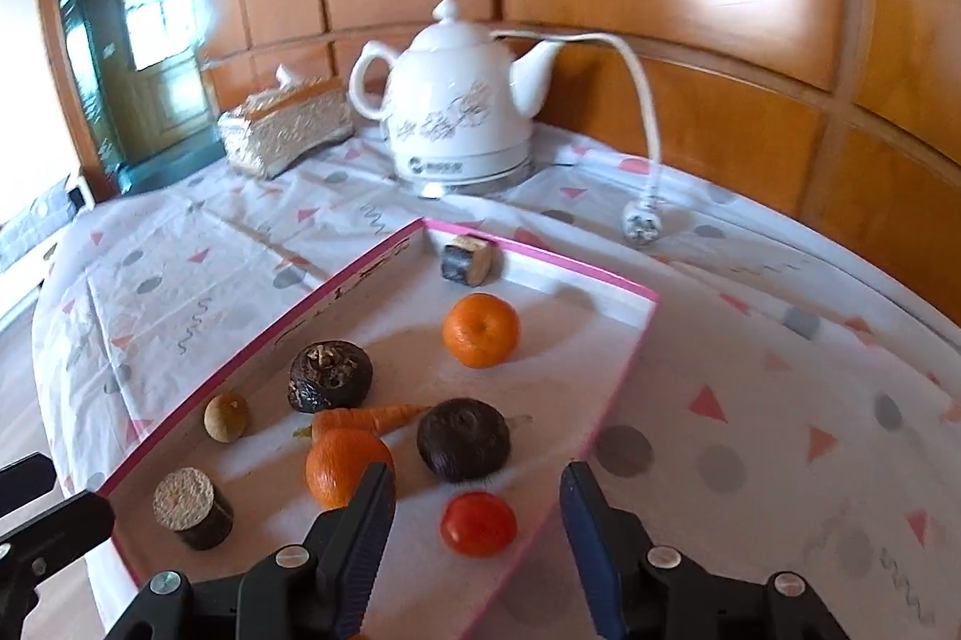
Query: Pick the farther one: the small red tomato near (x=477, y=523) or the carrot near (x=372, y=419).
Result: carrot
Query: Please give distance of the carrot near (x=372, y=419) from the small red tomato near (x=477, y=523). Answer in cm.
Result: 8
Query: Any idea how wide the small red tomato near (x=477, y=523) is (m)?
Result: 0.03
